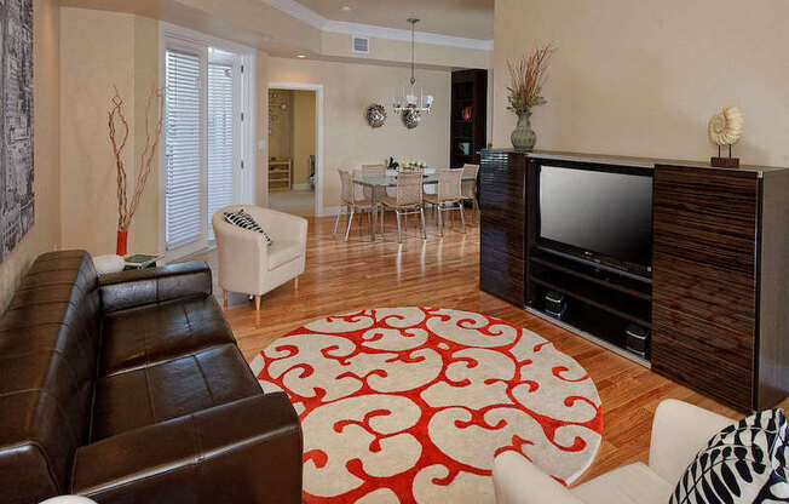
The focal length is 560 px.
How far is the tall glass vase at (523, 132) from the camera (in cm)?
445.7
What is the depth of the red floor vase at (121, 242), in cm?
465.6
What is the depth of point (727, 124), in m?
3.053
